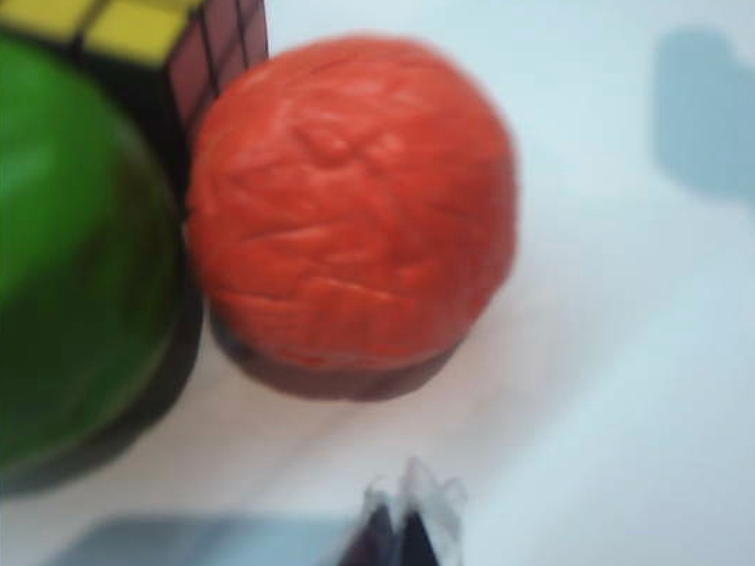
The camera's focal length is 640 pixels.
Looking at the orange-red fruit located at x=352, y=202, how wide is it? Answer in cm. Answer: 6.4 cm
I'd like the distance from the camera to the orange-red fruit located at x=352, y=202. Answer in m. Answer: 0.112 m
